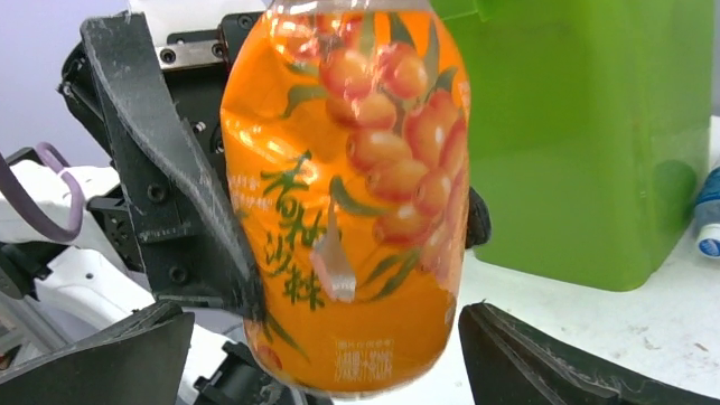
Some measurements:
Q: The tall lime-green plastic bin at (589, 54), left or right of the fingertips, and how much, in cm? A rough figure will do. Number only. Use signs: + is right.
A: 21
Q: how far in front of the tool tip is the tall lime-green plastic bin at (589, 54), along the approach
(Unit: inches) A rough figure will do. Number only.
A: 12
